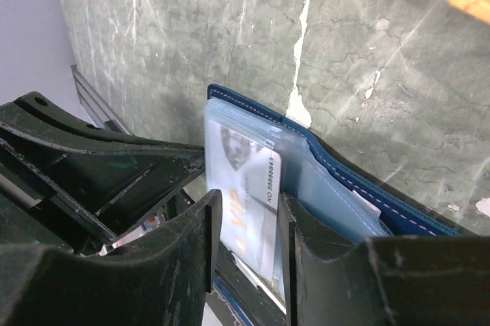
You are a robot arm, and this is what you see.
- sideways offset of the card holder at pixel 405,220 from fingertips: 0.057 m right
